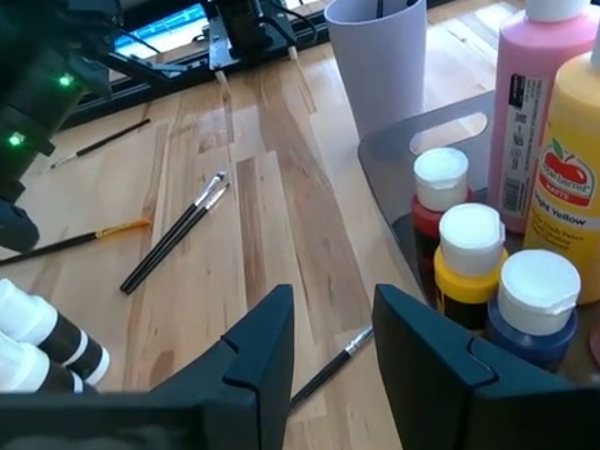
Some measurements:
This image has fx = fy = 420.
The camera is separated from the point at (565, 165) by 19 cm.
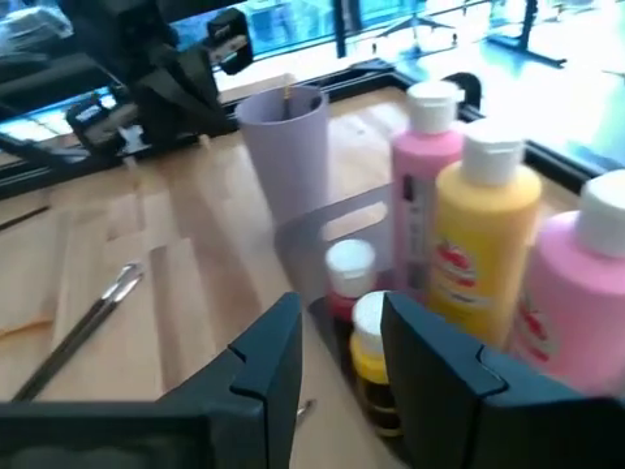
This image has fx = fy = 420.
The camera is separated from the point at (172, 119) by 35 cm.
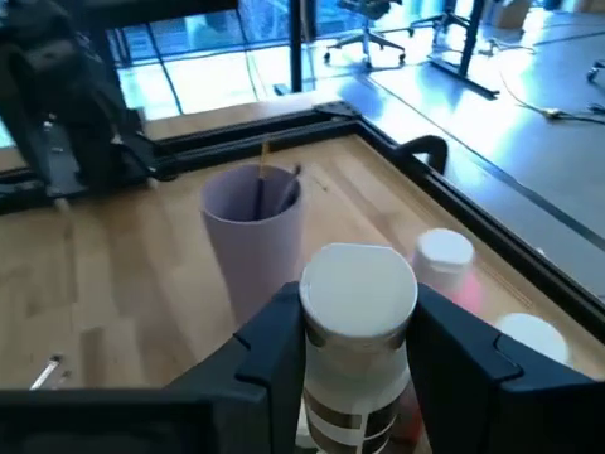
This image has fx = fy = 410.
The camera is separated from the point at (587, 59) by 338 cm.
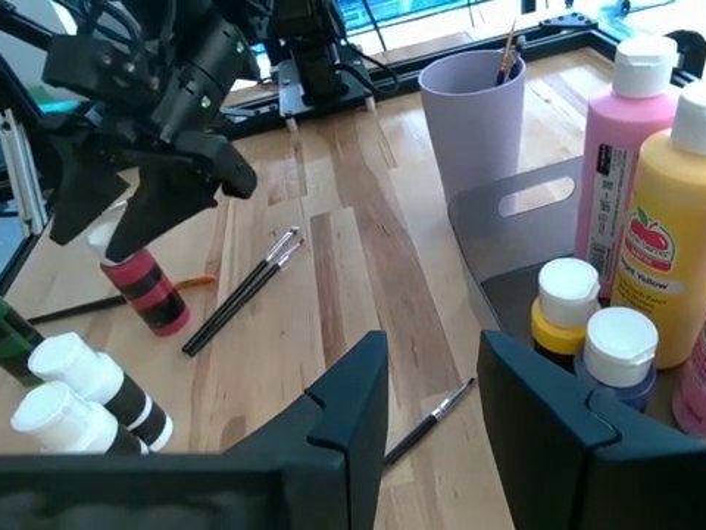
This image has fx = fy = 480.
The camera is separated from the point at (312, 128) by 62 cm.
